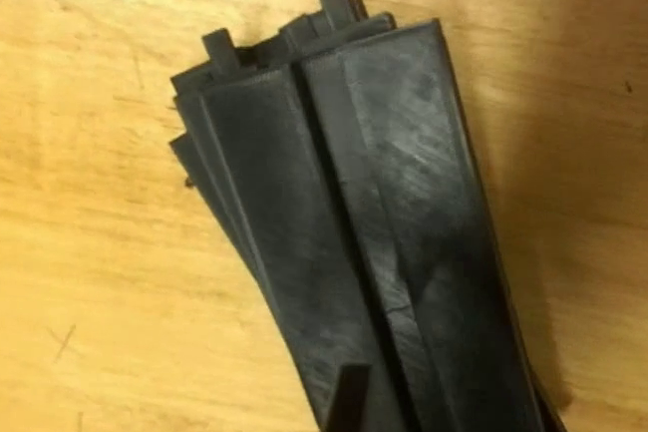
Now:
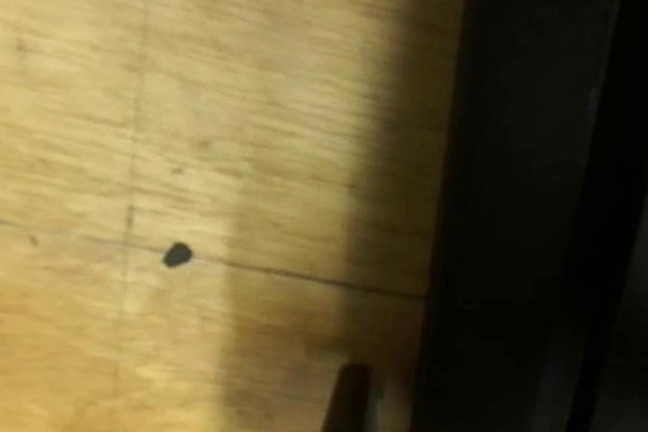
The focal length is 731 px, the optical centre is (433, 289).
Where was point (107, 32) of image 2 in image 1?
out of view
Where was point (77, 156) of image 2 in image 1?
out of view
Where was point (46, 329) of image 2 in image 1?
out of view
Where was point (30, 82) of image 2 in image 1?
out of view
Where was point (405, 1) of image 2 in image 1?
out of view
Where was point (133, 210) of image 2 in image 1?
out of view
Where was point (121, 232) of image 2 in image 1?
out of view
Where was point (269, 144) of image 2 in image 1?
out of view
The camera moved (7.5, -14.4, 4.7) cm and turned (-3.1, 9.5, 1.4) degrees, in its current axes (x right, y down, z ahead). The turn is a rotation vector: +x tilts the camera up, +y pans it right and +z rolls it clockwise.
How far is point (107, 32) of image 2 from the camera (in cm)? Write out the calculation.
In image 1: out of view, so can't triangulate
Depth ≈ 13.1 cm
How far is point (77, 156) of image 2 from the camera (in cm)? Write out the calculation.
In image 1: out of view, so can't triangulate
Depth ≈ 14.0 cm
